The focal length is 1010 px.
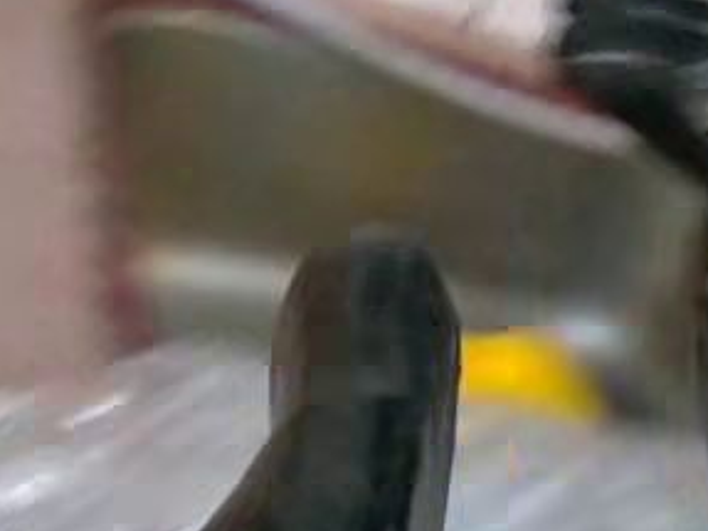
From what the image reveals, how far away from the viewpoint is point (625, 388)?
0.602 metres

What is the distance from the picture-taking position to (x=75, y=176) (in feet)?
0.957

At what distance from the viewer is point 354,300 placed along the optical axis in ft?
0.296

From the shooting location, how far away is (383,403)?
0.241 ft

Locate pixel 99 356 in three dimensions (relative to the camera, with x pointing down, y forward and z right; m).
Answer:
(0.020, 0.233, -0.056)

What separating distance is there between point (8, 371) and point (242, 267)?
0.304m

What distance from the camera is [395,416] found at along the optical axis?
7.2cm

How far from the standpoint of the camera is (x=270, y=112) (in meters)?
0.489

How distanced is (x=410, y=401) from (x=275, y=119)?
1.397 ft

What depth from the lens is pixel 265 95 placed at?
1.585 feet

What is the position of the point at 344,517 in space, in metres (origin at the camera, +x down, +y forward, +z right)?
(0.016, 0.063, -0.001)

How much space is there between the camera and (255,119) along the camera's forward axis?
1.599 ft

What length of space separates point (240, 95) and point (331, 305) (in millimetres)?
398

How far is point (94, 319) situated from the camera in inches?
9.59

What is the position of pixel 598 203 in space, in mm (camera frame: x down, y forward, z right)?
(-37, 576, 144)
